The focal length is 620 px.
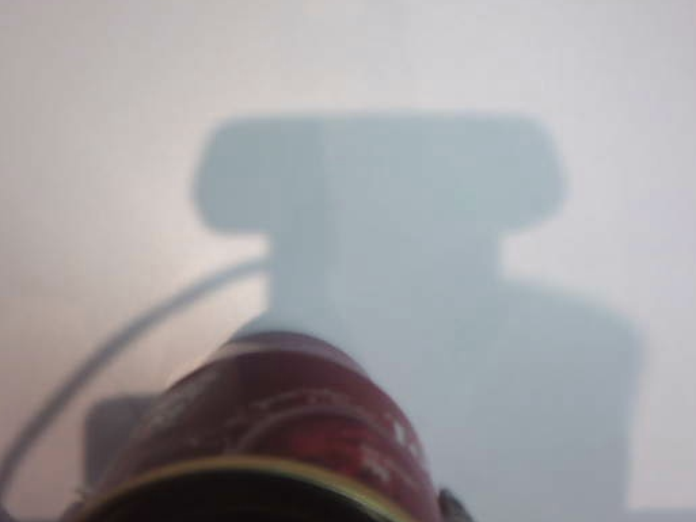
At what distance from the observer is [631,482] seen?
0.491ft

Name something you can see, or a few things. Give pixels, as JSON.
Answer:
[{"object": "held can", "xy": [292, 434]}]

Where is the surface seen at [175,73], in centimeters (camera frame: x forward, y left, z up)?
(14.0, 3.9, 4.3)

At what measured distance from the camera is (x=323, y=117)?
14.2 cm

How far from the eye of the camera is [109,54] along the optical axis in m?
0.139

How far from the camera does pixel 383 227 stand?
0.472 feet

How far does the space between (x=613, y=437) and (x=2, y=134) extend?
0.159m

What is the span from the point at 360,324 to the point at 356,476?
0.072m

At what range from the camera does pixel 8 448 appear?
0.467 ft

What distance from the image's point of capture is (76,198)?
0.460 ft

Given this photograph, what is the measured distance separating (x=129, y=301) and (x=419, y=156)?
7.5 cm

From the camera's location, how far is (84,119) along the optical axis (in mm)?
140

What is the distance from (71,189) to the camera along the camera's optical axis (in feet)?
0.460

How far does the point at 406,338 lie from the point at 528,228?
38 mm

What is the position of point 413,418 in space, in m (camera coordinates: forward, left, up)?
(0.147, -0.015, -0.037)
